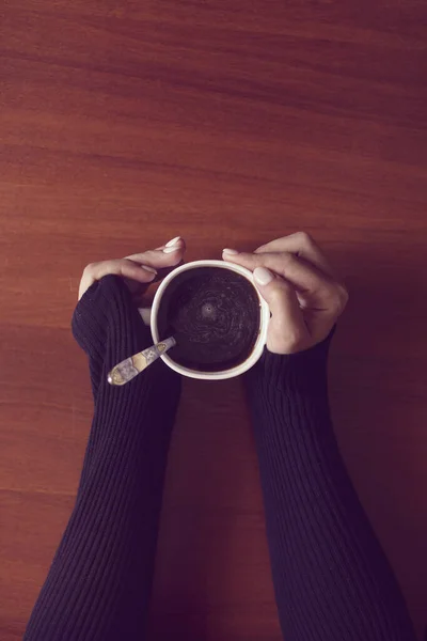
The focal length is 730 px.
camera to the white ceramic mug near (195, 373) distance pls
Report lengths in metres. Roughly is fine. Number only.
0.55
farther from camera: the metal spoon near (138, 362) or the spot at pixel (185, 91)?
spot at pixel (185, 91)
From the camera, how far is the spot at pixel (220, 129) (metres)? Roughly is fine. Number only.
0.70
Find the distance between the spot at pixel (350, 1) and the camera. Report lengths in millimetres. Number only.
714
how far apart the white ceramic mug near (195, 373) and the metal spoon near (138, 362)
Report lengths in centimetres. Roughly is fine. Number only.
4
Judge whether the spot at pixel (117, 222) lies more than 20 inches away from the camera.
yes
